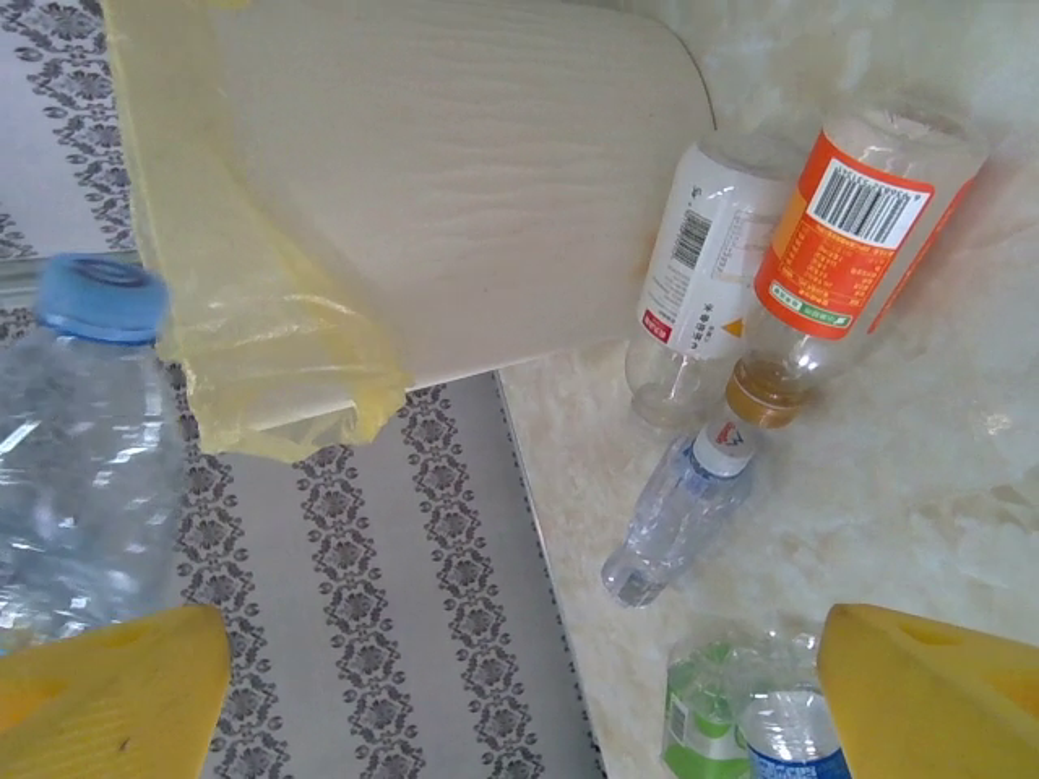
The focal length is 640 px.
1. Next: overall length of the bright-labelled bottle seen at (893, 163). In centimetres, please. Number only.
16.1
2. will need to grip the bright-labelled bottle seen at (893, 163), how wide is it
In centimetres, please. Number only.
5.6
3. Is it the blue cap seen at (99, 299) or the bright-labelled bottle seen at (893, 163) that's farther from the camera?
bright-labelled bottle
